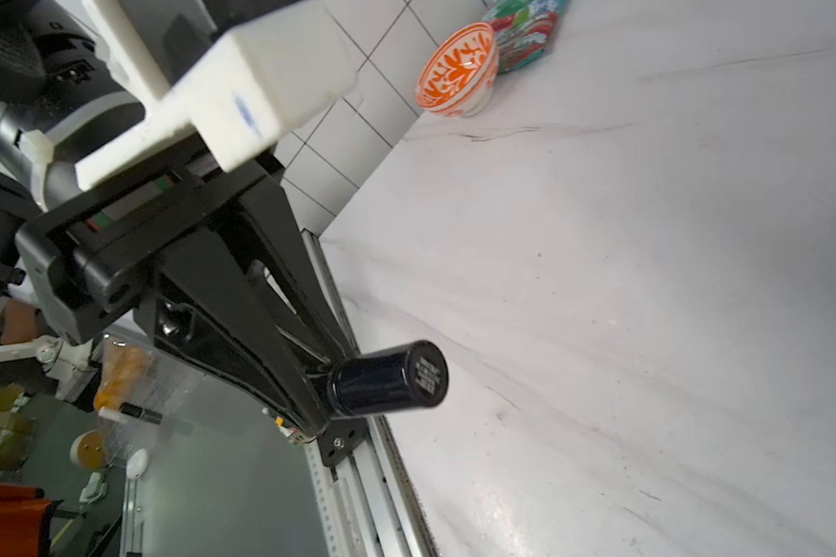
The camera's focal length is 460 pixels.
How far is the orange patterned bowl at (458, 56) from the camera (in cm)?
58.1
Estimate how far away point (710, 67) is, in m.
0.40
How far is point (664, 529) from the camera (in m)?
0.30
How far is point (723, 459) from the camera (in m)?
0.29
